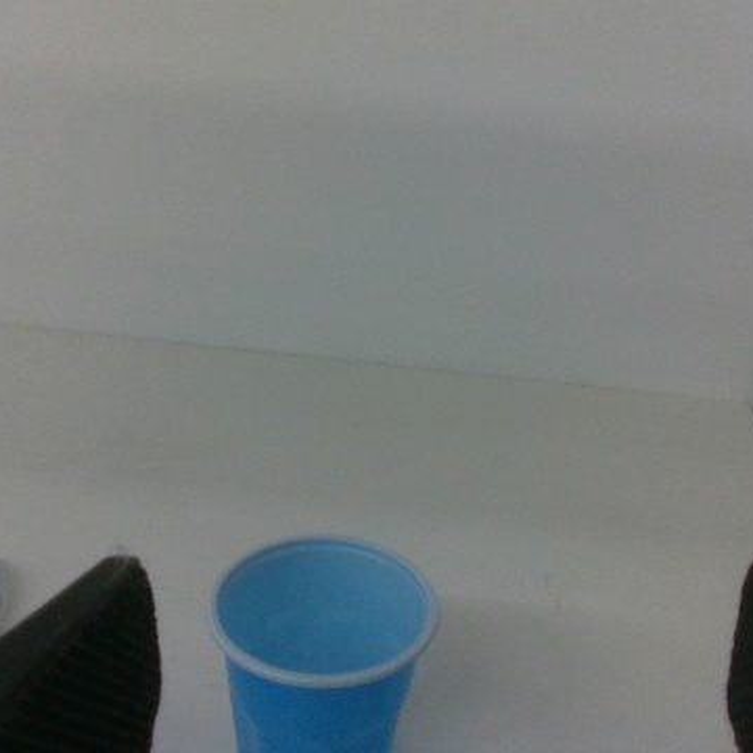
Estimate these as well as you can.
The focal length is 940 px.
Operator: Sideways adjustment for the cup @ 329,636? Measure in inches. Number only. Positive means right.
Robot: -1.2
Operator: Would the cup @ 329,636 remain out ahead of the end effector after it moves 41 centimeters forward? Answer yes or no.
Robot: no
